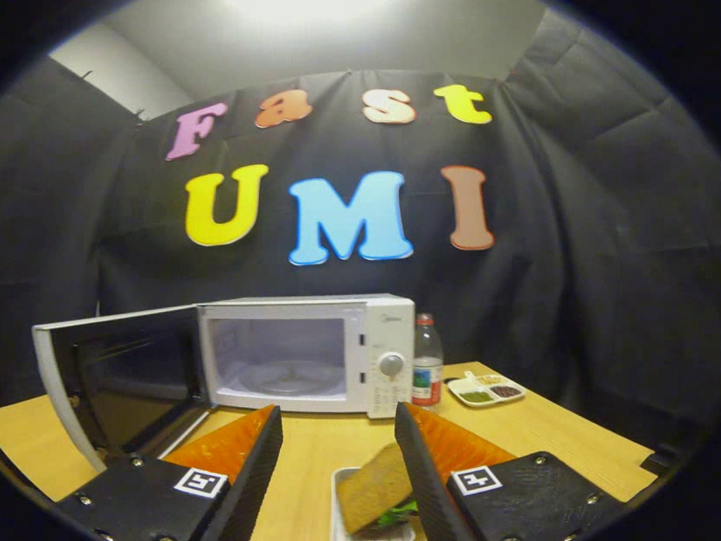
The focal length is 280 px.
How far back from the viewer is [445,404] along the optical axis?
18.34 inches

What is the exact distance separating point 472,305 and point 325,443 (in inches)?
22.79

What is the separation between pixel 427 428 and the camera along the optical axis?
10.5 cm

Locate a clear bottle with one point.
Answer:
[426,360]

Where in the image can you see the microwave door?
(122,380)

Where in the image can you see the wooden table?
[557, 441]

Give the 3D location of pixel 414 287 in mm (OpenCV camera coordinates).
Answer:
(148, 51, 758)

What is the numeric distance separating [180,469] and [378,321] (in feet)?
1.244

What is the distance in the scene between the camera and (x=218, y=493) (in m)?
0.047

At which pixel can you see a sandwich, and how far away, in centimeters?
(374,491), 17.9 centimeters

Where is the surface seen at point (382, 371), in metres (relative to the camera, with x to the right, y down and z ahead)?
(0.036, 0.178, 0.414)

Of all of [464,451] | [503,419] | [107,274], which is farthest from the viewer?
[107,274]

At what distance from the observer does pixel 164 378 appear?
0.327 m

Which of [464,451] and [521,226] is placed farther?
[521,226]

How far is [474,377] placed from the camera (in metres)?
0.566

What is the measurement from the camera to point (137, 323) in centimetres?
27.4

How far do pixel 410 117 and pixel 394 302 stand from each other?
81.2 centimetres

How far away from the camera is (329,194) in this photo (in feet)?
2.638

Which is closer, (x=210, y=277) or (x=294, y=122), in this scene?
(x=210, y=277)

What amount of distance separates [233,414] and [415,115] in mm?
1122

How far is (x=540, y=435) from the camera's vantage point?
0.293 m
